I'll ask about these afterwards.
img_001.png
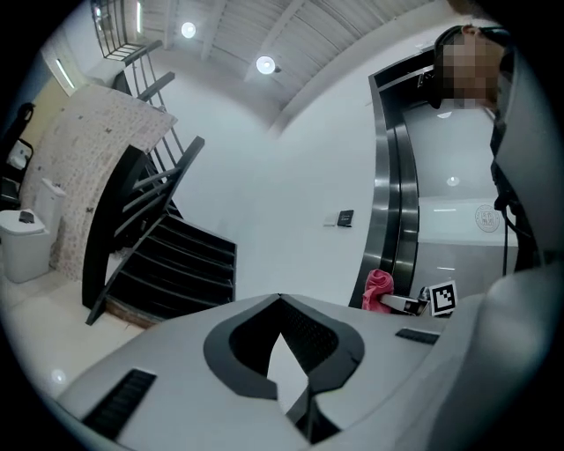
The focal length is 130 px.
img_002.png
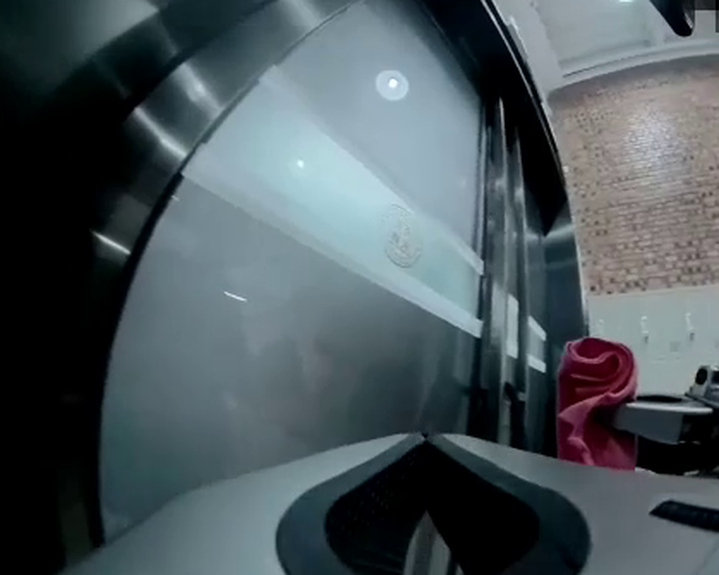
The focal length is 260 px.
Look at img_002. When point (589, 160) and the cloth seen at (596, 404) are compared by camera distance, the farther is point (589, 160).
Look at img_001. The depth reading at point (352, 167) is 34.4 inches.
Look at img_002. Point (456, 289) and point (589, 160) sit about 99.0 inches from each other.
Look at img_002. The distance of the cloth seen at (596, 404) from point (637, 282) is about 76.8 inches.
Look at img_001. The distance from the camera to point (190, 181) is 80.3 inches.
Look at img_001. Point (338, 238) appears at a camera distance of 27.6 inches.
